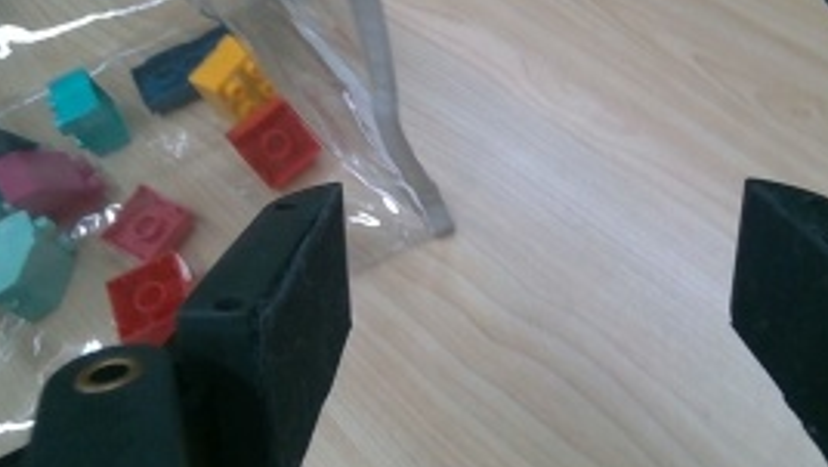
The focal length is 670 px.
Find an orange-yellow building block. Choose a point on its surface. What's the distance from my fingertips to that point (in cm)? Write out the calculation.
Where the fingertips would meet: at (540, 218), depth ≈ 11.2 cm
Orange-yellow building block: at (230, 81), depth ≈ 33.3 cm
Forward = object depth - fingertip depth = 33.3 - 11.2 = 22.1 cm
Right of the fingertips ≈ -13.6 cm
Down from the fingertips ≈ -5.5 cm
Total distance = √(forward² + right² + down²) = √(22.1² + (-13.6)² + (-5.5)²) = 26.5 cm
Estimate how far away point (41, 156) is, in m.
0.32
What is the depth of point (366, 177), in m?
0.33
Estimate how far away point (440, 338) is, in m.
0.29
